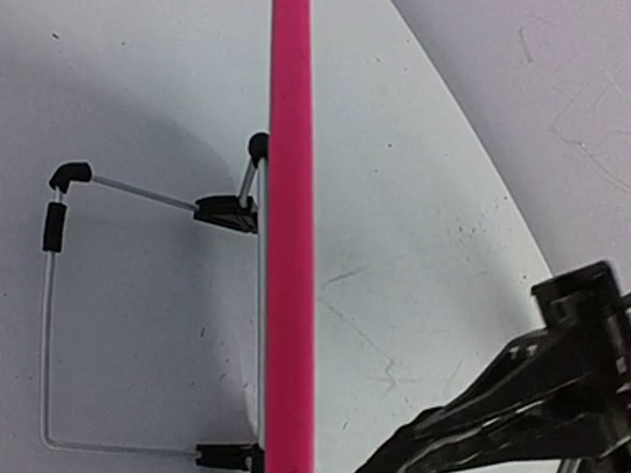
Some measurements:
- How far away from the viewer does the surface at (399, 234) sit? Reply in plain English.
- I'd say 50.9 centimeters.
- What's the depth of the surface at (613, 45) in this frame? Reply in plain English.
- The depth is 57.3 centimeters.
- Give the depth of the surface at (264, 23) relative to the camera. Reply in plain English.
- I'd estimate 49.4 centimeters.
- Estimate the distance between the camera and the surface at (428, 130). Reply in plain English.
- Depth: 61.3 centimeters.
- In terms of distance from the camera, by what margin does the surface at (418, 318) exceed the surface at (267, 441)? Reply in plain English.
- Just about 42.0 centimeters.
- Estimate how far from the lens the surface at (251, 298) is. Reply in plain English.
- I'd estimate 37.8 centimeters.
